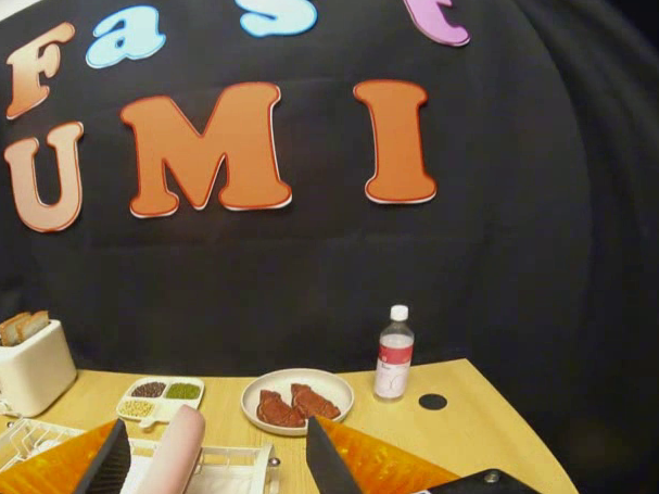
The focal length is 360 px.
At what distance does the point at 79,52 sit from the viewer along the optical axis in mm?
606

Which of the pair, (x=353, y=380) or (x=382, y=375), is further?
(x=353, y=380)

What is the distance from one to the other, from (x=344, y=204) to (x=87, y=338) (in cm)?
70.8

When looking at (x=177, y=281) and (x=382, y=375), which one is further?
(x=177, y=281)

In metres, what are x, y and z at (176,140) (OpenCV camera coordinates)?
(-0.299, -0.262, 0.659)

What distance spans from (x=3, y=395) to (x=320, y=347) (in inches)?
25.14

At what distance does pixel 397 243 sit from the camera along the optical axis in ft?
2.38

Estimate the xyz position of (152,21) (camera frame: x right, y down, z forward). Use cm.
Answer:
(-35.4, -65.2, 62.0)

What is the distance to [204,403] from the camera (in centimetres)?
54.0

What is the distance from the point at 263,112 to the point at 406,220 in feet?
1.24

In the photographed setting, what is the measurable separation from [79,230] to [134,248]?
153 mm

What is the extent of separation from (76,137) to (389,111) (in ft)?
2.29

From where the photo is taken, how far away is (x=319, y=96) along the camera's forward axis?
67.5 cm

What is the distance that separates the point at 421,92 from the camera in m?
0.69

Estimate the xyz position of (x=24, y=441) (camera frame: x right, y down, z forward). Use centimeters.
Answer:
(-43.8, 34.6, 30.9)

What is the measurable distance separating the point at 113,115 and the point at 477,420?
991 mm

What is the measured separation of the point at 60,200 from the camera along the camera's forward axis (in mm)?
649

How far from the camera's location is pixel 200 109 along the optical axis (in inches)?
25.86

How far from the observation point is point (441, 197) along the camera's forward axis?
2.372 feet

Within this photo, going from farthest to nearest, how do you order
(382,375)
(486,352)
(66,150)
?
1. (486,352)
2. (66,150)
3. (382,375)

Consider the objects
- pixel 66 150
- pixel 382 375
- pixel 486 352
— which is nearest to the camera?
pixel 382 375

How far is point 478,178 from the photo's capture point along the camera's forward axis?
725mm

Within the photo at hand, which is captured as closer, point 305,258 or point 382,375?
point 382,375
